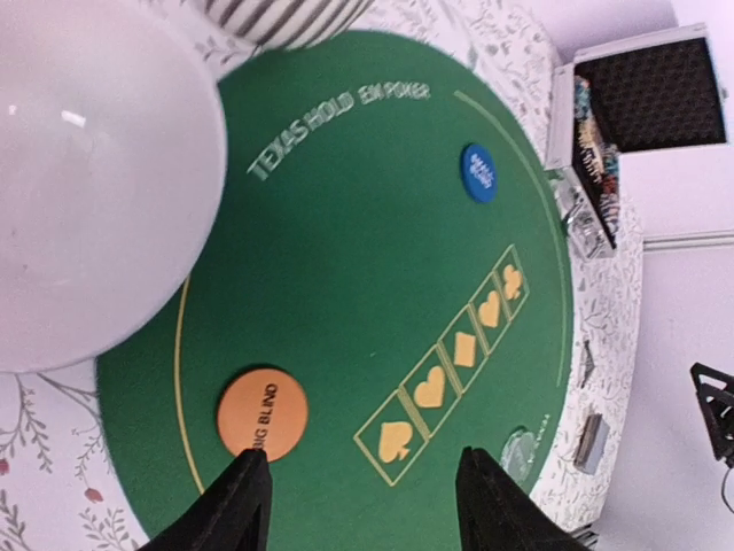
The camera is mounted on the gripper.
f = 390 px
Prompt: To approach the blue disc near (477, 163) from the side away from the orange disc near (264, 406), do I come in from the left or right, in the camera view?
Response: right

Prompt: If a tool sits on the left side of the blue disc near (477, 163) in the camera's view and pushes it sideways, will the blue disc near (477, 163) move away from the gripper?
Response: yes

